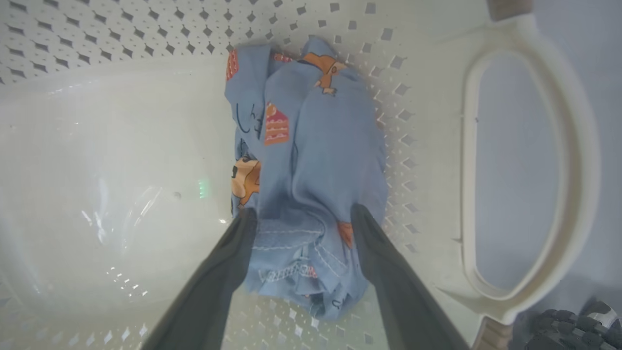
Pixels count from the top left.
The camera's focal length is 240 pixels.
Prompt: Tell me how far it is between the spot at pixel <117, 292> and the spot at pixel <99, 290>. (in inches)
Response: 0.6

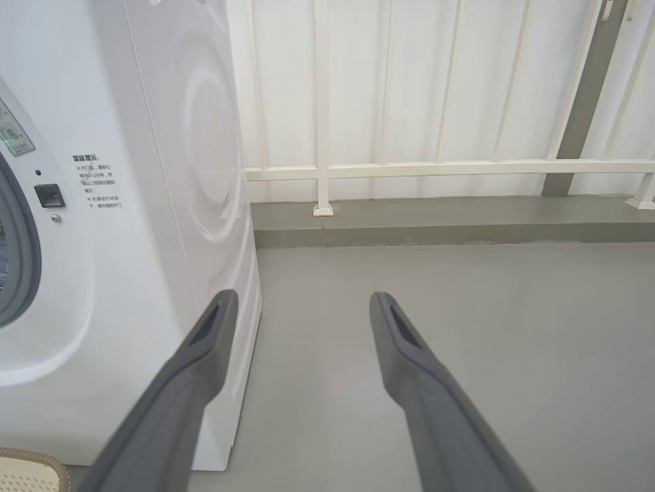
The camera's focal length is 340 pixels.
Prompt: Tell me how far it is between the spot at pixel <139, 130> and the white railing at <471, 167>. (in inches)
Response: 40.8

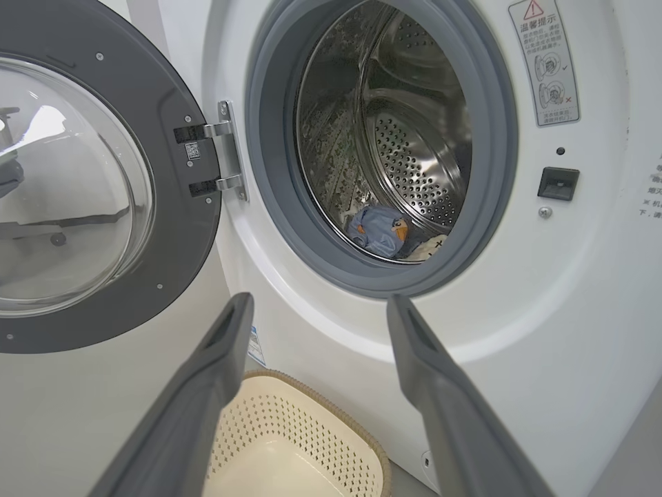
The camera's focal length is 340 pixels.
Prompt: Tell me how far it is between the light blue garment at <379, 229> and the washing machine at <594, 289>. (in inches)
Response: 12.6

